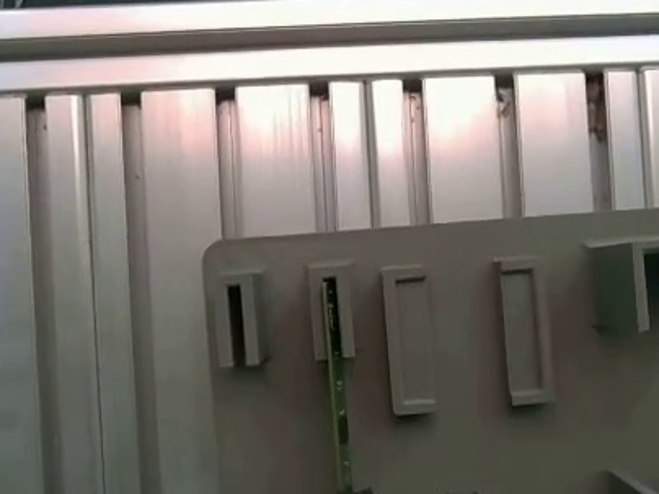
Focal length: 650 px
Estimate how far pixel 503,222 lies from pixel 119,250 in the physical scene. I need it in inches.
I get 6.3 inches.
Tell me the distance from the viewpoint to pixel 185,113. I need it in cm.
Roughly 27.9 centimetres from the viewpoint.
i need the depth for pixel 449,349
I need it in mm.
263 millimetres from the camera.
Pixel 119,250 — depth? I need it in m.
0.276 metres, roughly.
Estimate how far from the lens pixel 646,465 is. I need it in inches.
About 10.2 inches.
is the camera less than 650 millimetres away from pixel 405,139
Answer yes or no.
yes
